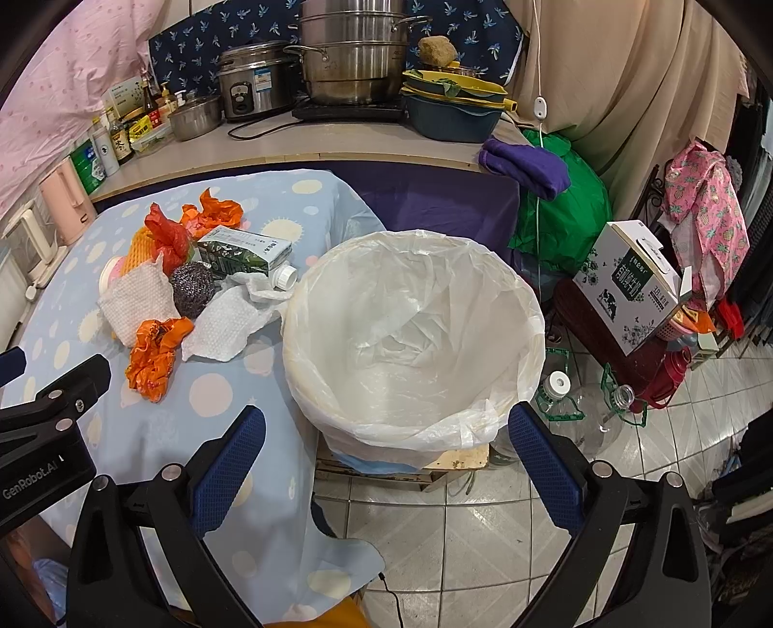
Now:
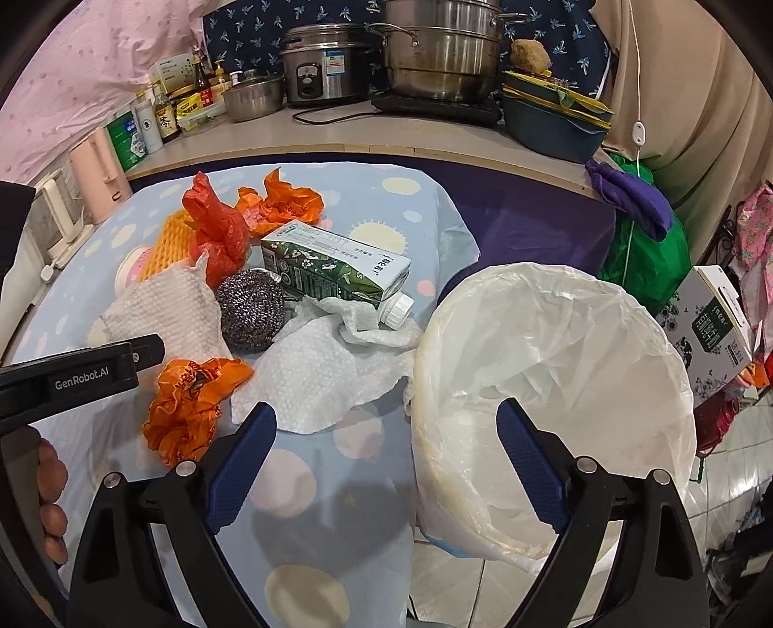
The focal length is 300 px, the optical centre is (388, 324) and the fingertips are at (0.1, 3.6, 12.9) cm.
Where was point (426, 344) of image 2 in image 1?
[296, 294]
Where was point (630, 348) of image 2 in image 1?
[487, 288]
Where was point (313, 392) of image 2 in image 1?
[231, 335]
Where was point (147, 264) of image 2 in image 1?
[123, 266]
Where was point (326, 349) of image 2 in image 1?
[238, 307]
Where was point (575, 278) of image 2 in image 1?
[425, 238]
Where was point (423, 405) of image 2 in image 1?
[289, 330]
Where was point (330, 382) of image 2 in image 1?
[242, 328]
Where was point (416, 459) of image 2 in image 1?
[284, 362]
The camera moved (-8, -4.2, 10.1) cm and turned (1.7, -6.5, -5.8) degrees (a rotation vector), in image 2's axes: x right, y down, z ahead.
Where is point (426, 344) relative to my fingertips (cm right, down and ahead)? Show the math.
In image 1: (296, 294)
Lens distortion: small
With the camera's turn undone = (296, 294) rotated by (-1.7, 6.5, 5.8) degrees = (335, 296)
Shift in x = 335 − 426 = -91 px
Pixels from centre = 335 − 388 = -53 px
Depth = (focal length × move right − pixels from centre × move ahead) / shift = (300 × (-8) − (-53) × 10.1) / (-91) = (-2400 − (-535.3)) / (-91) = -1864.7 / (-91) = 20.5 cm
Right of the camera = (x − centre x) × depth / focal length = (426 − 388) × 20.5 / 300 = 2.6 cm
Down from the camera = (y − centre y) × depth / focal length = (344 − 324) × 20.5 / 300 = 1.4 cm
Offset = (right, down, depth) − fingertips = (2.6, 1.4, 20.5) − (0.1, 3.6, 12.9) = (2.5, -2.2, 7.6) cm
Between the fingers? no
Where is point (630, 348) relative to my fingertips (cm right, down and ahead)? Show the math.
In image 1: (487, 288)
Lens distortion: too large to triangulate
Depth ≈ 22.4 cm
Right of the camera ≈ 24.0 cm
Down from the camera ≈ 2.3 cm
Offset = (right, down, depth) − fingertips = (24.0, 2.3, 22.4) − (0.1, 3.6, 12.9) = (23.9, -1.3, 9.5) cm
Between the fingers? no
